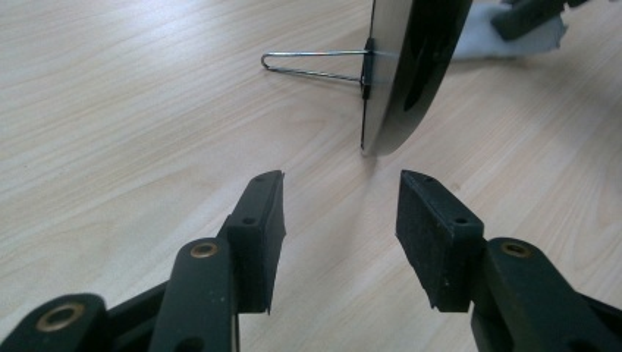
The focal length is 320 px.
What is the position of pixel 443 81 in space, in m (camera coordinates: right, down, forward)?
(0.104, -0.074, 0.248)

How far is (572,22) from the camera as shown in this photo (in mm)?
320

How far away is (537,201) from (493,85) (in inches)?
3.99

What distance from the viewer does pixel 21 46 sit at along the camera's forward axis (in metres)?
0.20

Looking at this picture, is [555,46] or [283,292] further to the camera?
[555,46]

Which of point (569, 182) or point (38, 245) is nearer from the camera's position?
point (38, 245)

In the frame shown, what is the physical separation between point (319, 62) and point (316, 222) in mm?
124

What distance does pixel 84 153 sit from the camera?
173mm

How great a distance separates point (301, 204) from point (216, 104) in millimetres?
85

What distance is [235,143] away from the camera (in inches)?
7.53

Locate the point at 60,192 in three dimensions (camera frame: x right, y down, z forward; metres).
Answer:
(-0.128, 0.008, 0.161)

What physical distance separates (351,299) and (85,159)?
0.525 feet

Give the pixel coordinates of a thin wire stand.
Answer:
(316,53)

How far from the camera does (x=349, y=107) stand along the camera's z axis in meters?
0.22

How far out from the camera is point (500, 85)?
25.7 cm

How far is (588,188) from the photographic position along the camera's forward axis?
22.0 cm

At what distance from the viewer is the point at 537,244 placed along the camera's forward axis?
0.631 feet

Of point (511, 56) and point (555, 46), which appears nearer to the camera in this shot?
point (555, 46)

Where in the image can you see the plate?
(410, 66)
